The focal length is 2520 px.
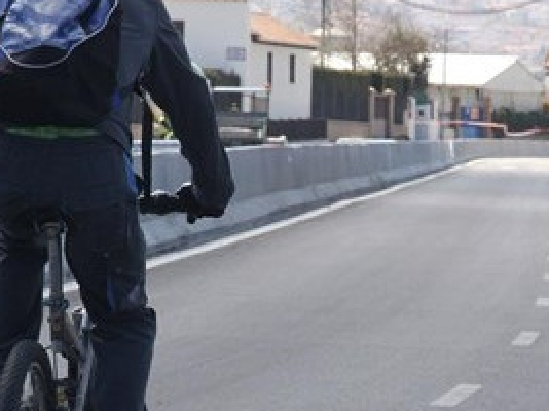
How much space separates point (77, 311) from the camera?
20.8 ft

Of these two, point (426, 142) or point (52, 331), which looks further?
point (426, 142)

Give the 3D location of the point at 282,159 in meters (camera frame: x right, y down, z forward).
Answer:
(0.11, -0.64, 34.78)

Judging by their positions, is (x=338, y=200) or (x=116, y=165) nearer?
(x=116, y=165)

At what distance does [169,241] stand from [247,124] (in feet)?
171

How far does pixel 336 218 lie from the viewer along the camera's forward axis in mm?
33463

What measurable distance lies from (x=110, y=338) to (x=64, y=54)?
76cm

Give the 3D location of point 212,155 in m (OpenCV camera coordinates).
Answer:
(-0.15, -0.13, 6.33)

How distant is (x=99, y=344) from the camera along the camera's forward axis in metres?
6.28

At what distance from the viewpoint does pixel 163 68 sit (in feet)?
20.4

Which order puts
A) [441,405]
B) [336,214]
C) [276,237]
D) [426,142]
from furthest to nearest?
[426,142] → [336,214] → [276,237] → [441,405]

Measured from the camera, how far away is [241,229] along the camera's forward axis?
29383 millimetres

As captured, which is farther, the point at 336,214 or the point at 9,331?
the point at 336,214

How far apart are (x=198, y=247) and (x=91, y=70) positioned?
19.4m

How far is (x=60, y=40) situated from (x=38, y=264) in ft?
2.12

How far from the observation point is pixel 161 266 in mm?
22492

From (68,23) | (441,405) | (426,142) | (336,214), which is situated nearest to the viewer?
(68,23)

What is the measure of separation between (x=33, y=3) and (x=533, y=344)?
32.2 feet

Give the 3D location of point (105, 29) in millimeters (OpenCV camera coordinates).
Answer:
(-401, -418, 6008)

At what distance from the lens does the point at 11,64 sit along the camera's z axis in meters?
5.94

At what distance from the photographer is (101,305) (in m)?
6.24

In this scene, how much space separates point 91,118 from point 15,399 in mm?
720

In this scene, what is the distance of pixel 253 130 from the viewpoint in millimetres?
76456
